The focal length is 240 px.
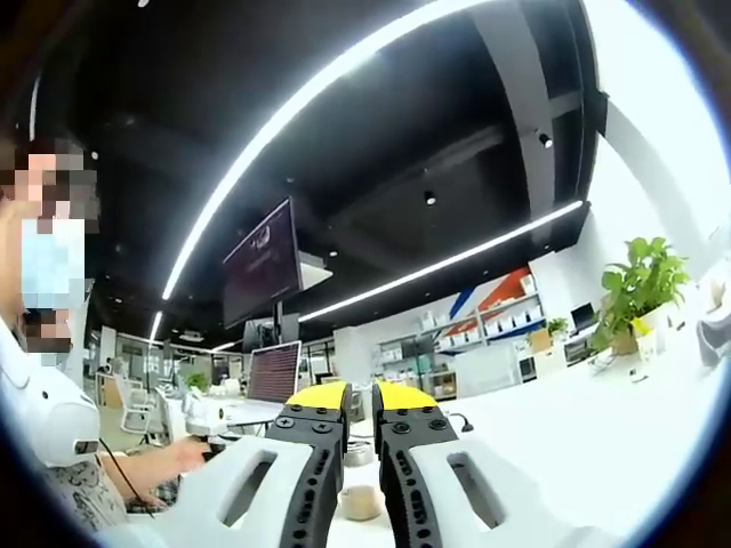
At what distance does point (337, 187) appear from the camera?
2.874m

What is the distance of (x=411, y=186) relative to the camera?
2979 mm

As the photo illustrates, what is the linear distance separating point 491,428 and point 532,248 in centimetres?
537.6

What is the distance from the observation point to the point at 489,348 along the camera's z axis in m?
1.446

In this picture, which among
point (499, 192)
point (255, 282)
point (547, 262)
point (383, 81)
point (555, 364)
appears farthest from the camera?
point (547, 262)

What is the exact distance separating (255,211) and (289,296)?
2.699m

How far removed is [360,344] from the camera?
20.811 feet

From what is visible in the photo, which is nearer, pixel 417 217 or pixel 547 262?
pixel 417 217

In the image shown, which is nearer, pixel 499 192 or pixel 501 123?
pixel 501 123

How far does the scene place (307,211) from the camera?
316.7 cm

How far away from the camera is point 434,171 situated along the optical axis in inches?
109.04

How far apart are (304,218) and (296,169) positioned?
0.850 meters

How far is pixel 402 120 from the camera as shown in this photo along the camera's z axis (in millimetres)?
2118

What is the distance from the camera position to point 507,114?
6.131ft

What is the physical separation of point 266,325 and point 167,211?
2.366 metres

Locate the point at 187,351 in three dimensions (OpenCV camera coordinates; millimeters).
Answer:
(-4789, 1998, 5013)

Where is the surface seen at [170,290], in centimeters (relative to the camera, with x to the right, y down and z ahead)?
(-405.8, 27.6, 383.6)

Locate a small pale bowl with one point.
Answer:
(363, 501)
